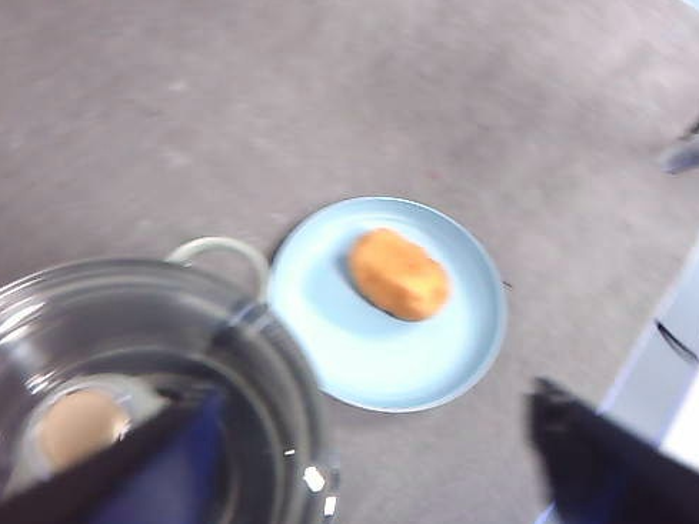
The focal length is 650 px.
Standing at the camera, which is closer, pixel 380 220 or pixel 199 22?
pixel 380 220

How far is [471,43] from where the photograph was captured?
2.442 feet

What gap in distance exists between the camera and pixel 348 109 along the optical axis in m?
0.68

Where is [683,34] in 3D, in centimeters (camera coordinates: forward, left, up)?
(79.8, -41.5, 28.2)

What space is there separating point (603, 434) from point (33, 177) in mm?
599

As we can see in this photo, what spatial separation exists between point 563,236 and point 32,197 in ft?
1.61

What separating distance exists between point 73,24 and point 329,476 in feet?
1.80

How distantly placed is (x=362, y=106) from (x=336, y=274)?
20.4cm

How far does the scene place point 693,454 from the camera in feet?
1.80

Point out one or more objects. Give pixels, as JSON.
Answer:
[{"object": "steamer", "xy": [122, 429]}]

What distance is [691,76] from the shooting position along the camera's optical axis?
0.76 meters

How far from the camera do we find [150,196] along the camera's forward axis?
1.958 feet

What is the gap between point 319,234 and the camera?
590 millimetres

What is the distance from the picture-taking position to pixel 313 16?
0.73 m

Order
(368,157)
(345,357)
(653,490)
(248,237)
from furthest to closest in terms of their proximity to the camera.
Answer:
(368,157) → (248,237) → (345,357) → (653,490)

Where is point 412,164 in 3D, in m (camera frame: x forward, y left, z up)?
(0.652, -0.063, 0.098)

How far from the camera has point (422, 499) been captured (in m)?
0.50

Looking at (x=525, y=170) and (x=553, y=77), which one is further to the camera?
(x=553, y=77)
